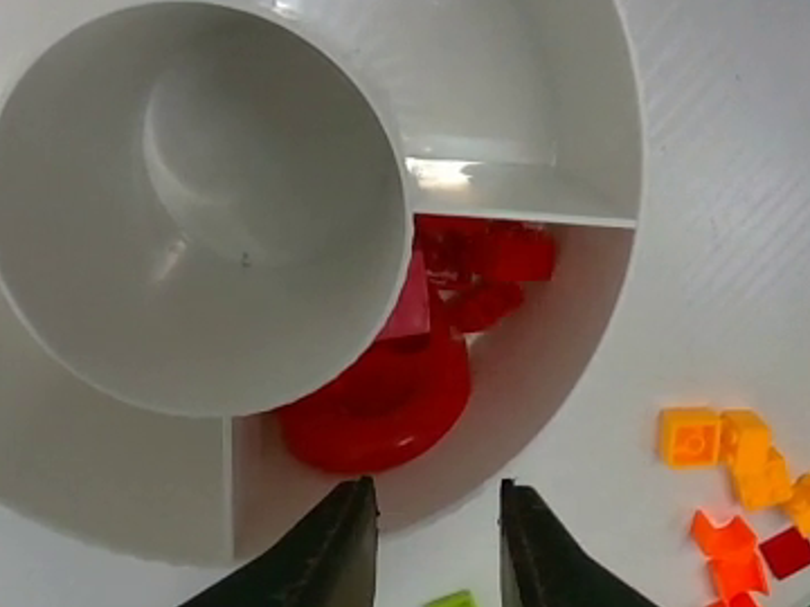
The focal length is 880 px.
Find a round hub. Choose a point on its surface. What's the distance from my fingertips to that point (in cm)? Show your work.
Where the fingertips would meet: pixel (434, 499), depth ≈ 14.9 cm
Round hub: pixel (196, 210), depth ≈ 21.6 cm
Ahead = object depth - fingertip depth = 21.6 - 14.9 = 6.7 cm
Right of the fingertips ≈ -6.1 cm
Down from the fingertips ≈ -6.3 cm
Total distance = √(ahead² + right² + down²) = √(6.7² + (-6.1)² + (-6.3)²) = 11.0 cm
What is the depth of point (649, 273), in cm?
26.1
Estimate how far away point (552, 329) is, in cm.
19.2
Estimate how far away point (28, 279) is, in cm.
13.2
